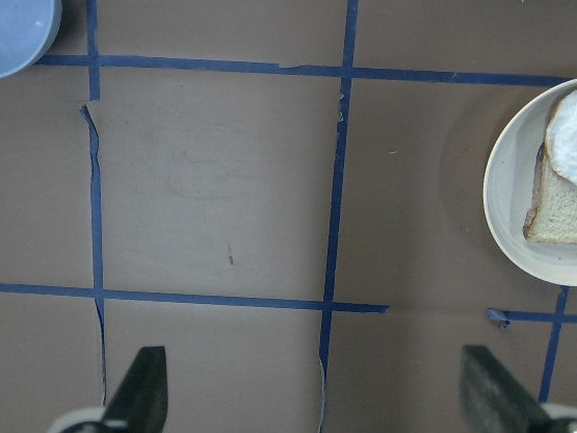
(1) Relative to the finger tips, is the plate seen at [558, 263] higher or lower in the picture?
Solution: higher
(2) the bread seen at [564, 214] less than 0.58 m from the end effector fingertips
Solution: yes
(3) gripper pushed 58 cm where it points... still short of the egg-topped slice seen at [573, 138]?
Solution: no
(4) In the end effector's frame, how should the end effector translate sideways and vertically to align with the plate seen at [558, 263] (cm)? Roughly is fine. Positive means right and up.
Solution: (28, -6)
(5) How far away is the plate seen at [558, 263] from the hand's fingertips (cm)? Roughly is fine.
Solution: 42
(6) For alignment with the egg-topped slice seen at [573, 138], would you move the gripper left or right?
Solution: right
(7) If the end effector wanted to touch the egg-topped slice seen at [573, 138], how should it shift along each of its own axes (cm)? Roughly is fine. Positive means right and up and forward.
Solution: (26, 7, 28)
